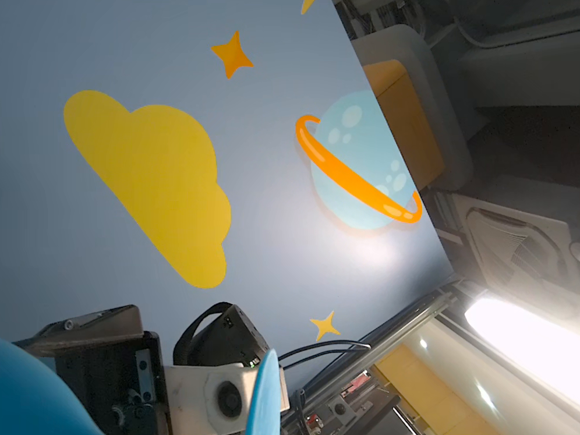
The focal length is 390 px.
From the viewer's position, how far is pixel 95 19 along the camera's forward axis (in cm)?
56.7

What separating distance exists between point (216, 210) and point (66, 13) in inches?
12.94

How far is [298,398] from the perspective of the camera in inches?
31.85

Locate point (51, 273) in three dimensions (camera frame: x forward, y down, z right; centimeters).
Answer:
(61.1, 8.8, -40.4)

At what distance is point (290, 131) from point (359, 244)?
9.69 inches

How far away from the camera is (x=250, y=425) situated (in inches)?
3.45

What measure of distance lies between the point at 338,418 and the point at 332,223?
1.311 feet

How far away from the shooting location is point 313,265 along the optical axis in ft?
2.538

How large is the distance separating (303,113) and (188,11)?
22.2 cm

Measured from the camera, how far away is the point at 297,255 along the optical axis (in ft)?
2.488

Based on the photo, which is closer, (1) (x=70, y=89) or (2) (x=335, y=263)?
(1) (x=70, y=89)

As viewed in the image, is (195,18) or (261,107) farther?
(261,107)

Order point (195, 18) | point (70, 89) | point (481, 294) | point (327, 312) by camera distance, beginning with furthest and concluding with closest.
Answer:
point (327, 312) > point (481, 294) > point (195, 18) > point (70, 89)

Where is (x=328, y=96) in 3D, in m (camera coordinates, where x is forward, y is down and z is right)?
(0.711, -0.175, 0.056)

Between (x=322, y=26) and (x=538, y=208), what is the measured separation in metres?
2.453

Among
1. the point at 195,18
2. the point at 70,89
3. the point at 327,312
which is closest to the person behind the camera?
the point at 70,89

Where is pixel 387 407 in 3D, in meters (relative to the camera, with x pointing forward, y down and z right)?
(0.713, 0.332, 0.180)

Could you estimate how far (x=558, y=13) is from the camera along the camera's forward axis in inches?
106.09

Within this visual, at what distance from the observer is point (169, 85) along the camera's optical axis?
61.7 cm

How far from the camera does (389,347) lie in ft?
2.755

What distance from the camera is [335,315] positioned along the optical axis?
0.818 m

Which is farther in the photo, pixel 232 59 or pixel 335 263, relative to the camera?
pixel 335 263

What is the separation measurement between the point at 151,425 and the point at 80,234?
18.86 inches
